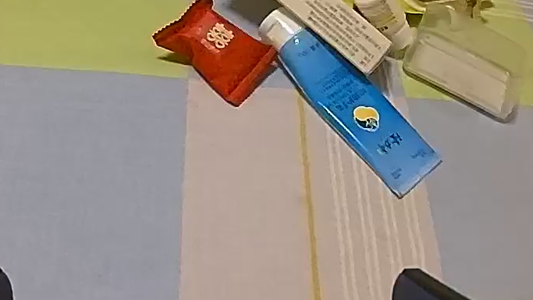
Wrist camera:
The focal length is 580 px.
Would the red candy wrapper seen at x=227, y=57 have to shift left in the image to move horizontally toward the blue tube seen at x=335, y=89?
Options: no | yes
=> no
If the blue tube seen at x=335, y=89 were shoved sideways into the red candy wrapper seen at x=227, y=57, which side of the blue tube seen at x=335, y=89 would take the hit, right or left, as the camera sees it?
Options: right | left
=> left
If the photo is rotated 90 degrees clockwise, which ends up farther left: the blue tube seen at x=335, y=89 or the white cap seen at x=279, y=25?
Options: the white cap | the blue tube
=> the blue tube
